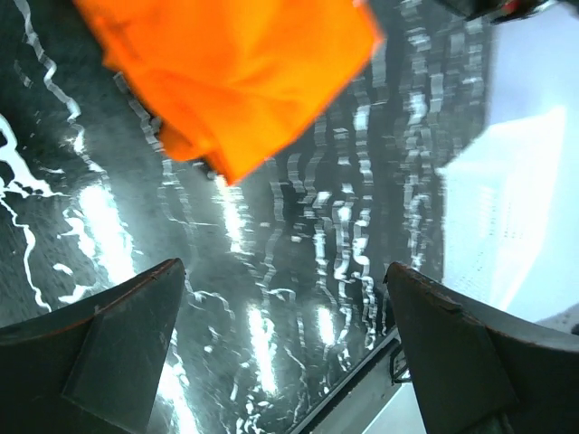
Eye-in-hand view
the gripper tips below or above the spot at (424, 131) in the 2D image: Below.
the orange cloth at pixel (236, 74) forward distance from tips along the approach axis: 5.2 inches.
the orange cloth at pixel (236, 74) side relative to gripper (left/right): Left.
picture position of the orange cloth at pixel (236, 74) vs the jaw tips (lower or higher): Higher.
